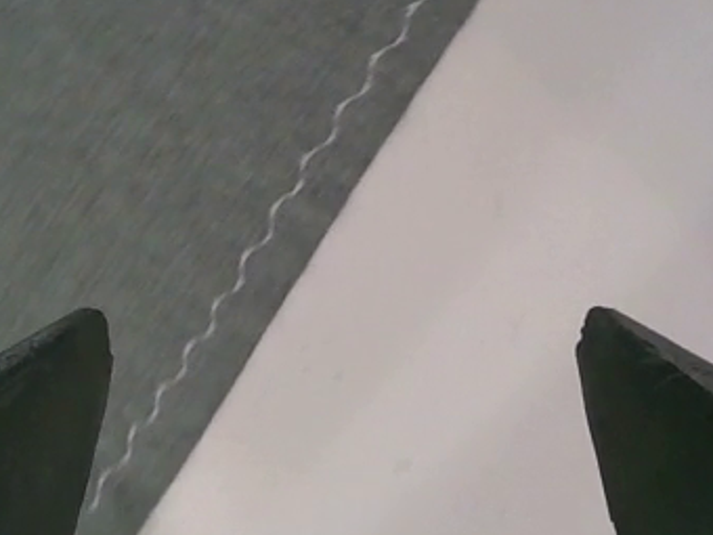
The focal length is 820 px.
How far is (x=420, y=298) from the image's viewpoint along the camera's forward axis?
320 millimetres

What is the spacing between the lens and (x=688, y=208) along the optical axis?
0.321 m

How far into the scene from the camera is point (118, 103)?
0.968 ft

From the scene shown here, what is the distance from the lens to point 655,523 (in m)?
0.115

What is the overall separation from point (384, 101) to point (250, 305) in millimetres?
92

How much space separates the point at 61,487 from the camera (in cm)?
12.5

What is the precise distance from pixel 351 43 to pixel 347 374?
127 mm

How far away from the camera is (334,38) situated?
29.6 centimetres

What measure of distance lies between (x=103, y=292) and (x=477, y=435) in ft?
0.517

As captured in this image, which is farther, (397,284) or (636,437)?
(397,284)

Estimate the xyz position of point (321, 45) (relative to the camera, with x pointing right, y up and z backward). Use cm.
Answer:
(-1.3, 8.1, -29.6)

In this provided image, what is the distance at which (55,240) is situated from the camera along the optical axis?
305 millimetres

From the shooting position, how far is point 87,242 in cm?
30.5

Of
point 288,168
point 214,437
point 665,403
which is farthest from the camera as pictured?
point 214,437

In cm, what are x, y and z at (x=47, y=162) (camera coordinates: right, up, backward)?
(-11.4, 3.9, -29.8)

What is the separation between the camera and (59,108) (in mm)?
294

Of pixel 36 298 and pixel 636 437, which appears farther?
pixel 36 298

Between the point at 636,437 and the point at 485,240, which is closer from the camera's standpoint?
the point at 636,437

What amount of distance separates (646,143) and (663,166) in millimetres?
12

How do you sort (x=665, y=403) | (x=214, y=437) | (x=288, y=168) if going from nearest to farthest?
(x=665, y=403) < (x=288, y=168) < (x=214, y=437)

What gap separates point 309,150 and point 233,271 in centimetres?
5.4

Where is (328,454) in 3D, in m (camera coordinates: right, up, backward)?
(-0.011, -0.075, -0.332)

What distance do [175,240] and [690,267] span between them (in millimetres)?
203
